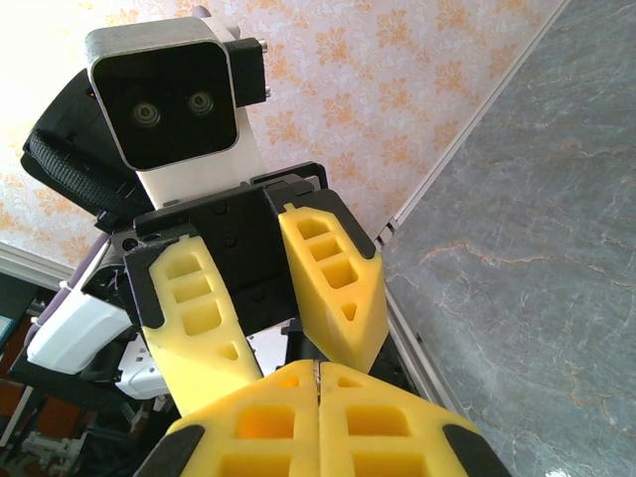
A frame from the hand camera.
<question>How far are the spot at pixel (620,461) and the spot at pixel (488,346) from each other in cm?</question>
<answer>Around 13.6 centimetres.</answer>
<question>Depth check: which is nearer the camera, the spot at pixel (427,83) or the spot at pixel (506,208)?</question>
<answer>The spot at pixel (506,208).</answer>
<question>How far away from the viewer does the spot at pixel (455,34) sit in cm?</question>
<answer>Around 59.6 centimetres.</answer>
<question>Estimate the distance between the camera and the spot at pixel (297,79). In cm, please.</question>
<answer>Around 58.6 centimetres.</answer>
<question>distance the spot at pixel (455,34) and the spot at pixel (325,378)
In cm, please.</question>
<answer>Around 65.1 centimetres.</answer>
